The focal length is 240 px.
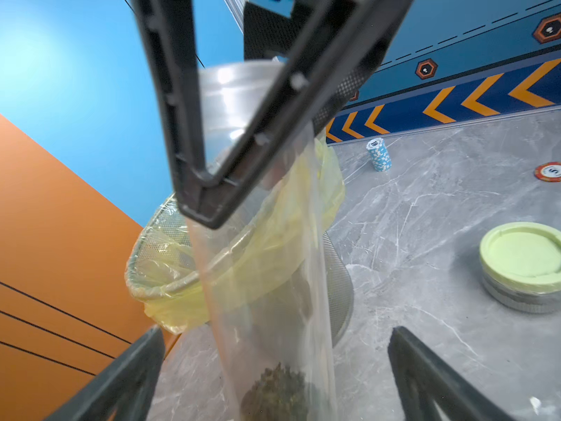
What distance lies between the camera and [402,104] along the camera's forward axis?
2.139 ft

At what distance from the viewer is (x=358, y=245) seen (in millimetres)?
480

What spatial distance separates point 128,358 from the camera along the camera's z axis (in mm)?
76

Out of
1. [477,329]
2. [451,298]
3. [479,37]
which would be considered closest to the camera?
[477,329]

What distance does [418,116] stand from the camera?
2.153ft

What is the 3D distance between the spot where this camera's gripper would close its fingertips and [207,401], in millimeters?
464

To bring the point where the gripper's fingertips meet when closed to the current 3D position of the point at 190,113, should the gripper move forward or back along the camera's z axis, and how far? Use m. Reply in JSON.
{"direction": "back", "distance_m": 0.036}

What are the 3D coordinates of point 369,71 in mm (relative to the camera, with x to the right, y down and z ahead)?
(34, -50, 90)

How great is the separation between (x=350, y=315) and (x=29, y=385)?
1.953 feet

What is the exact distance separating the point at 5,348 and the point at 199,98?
2.056ft

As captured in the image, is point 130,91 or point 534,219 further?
point 130,91

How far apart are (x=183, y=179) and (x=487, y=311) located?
406 millimetres

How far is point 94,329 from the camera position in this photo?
1.621 feet

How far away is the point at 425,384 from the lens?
0.075 m

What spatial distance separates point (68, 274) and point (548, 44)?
100.6 cm

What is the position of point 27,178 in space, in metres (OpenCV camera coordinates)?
(-0.451, -0.054, 0.413)

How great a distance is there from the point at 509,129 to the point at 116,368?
0.663 meters

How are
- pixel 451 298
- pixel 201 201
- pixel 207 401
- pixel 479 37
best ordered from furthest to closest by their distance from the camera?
1. pixel 479 37
2. pixel 207 401
3. pixel 451 298
4. pixel 201 201

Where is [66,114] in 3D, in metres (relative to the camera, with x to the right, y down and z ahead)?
(-0.411, -0.172, 0.445)

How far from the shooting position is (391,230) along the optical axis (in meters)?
0.460

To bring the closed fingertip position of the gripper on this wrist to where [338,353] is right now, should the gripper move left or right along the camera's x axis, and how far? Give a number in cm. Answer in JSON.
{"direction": "right", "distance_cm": 9.1}

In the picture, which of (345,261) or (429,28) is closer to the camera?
(345,261)

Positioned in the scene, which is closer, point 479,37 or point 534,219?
point 534,219

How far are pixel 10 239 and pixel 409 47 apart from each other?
88.6 cm

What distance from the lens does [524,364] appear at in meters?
0.265

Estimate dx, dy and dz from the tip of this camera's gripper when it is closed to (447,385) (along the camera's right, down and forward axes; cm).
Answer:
(4.6, -0.4, -3.1)

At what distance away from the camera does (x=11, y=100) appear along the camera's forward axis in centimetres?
39.5
